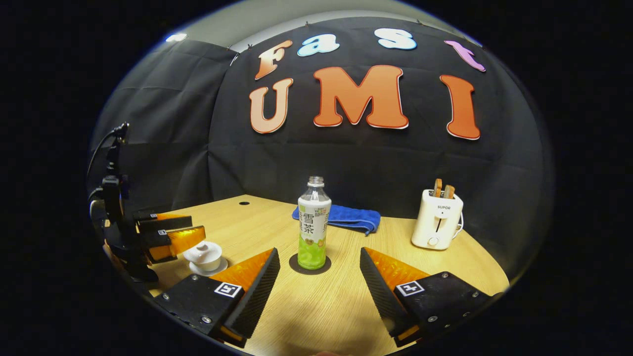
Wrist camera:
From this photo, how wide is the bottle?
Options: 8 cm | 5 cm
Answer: 5 cm
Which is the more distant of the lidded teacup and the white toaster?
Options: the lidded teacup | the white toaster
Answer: the white toaster
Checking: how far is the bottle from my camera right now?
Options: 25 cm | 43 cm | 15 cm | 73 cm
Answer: 25 cm
